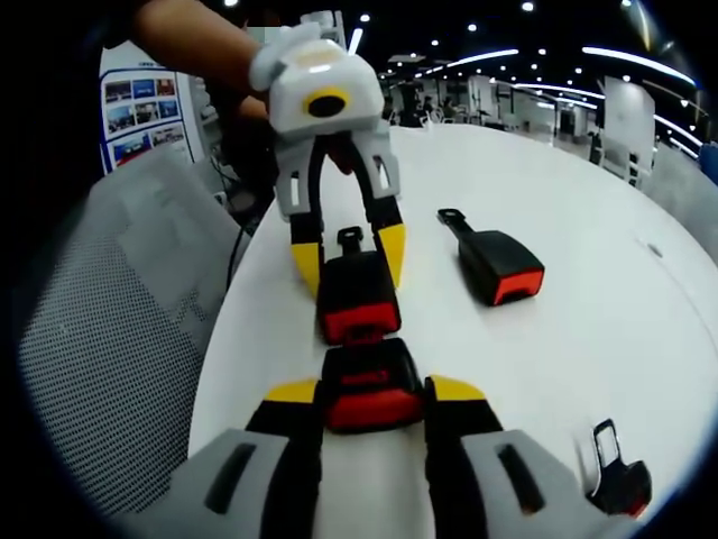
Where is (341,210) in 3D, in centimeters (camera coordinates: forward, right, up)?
(31.6, -3.6, 8.8)

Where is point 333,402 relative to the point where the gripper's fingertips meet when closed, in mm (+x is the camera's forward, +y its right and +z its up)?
(-27, -20, 2)

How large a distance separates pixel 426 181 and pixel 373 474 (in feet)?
1.311

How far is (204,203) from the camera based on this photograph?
0.772ft

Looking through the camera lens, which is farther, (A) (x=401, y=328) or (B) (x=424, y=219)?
(B) (x=424, y=219)

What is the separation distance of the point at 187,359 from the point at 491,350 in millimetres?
238

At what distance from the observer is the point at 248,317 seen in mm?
181

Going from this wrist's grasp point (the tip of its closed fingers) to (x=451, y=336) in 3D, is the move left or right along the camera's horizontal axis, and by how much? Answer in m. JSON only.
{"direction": "right", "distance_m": 0.051}

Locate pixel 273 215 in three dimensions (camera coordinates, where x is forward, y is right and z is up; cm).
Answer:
(34.9, -15.1, 9.5)

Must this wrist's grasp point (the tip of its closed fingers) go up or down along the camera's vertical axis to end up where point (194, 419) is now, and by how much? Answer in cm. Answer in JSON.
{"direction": "down", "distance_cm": 3.9}

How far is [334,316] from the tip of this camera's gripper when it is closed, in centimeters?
4.5

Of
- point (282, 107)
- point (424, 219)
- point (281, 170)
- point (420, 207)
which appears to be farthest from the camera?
point (420, 207)

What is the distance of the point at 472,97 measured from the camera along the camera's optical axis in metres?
3.897

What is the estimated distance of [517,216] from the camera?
0.835 feet

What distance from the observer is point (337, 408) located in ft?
0.320

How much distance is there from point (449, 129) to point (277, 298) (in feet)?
4.005

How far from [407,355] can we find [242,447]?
3.53 inches

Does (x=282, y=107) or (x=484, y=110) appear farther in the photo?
(x=484, y=110)

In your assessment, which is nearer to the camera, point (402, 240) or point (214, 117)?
point (402, 240)

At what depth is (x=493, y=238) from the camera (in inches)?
6.97

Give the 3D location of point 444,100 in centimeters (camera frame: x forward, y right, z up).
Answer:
(422.7, 180.6, 407.9)

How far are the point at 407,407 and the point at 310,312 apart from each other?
107 mm

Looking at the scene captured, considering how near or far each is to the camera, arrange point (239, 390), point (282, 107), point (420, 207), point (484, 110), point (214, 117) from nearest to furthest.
point (282, 107) < point (239, 390) < point (420, 207) < point (214, 117) < point (484, 110)

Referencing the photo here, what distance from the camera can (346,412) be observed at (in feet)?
0.318

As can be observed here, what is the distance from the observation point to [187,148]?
1.378 m

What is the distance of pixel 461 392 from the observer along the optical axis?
0.084 meters

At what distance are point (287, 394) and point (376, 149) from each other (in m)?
0.168
